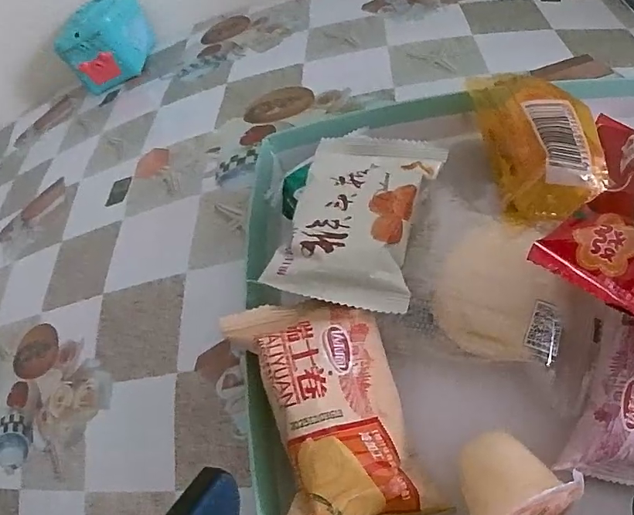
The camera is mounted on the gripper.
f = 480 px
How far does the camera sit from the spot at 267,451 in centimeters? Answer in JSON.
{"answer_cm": 17.8}
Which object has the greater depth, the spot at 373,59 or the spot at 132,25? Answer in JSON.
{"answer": "spot at 132,25"}
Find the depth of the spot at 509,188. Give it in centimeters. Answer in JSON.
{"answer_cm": 20.1}
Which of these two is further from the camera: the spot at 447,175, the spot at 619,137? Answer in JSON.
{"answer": "spot at 447,175"}
